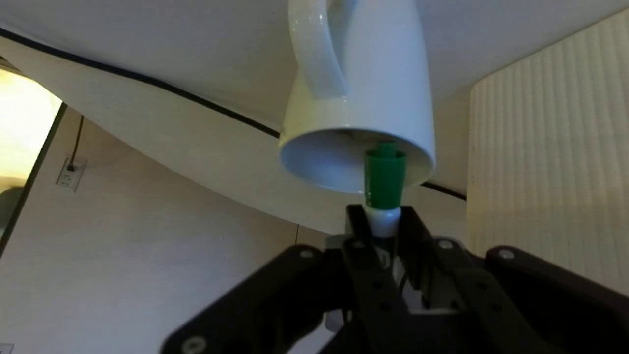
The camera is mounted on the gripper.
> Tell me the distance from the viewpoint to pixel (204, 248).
158 centimetres
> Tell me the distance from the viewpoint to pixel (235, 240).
164 centimetres
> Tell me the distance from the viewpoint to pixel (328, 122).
16 centimetres
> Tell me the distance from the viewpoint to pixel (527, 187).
22 centimetres
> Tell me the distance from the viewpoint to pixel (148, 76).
33 centimetres
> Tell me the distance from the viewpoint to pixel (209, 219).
161 centimetres
